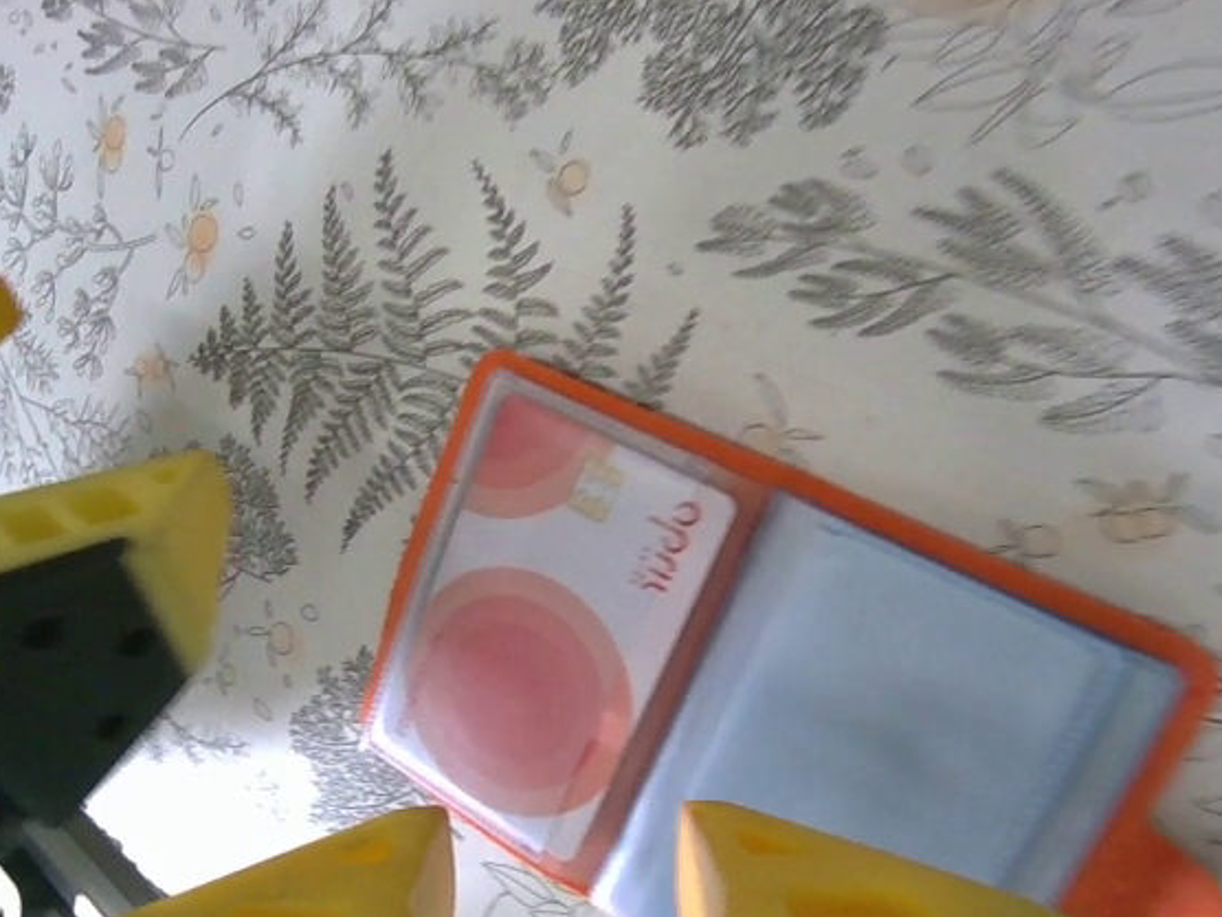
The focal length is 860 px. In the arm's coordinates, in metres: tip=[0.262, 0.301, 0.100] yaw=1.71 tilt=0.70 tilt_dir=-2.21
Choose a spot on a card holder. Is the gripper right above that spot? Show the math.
Card holder: pixel (649, 619)
Spot straight below the gripper: (775, 716)
Error right in the image ~ -0.024 m
Error up in the image ~ 0.017 m
Image right, in the arm's axes = (cos(yaw), sin(yaw)) = (cos(1.71), sin(1.71)) = (-0.139, 0.990)
Image up, in the arm's axes = (-sin(yaw), cos(yaw)) = (-0.990, -0.139)
Move = error right * image right + error up * image up = -0.024 * (-0.139, 0.990) + 0.017 * (-0.990, -0.139) = (-0.013, -0.026) m
Target = tip + move = (0.262, 0.301) + (-0.013, -0.026) = (0.249, 0.275) m
Distance to move = sqrt((-0.013)**2 + (-0.026)**2) = 0.029 m
Lined up (within 0.02 m)? 0.029 >= 0.02, so no
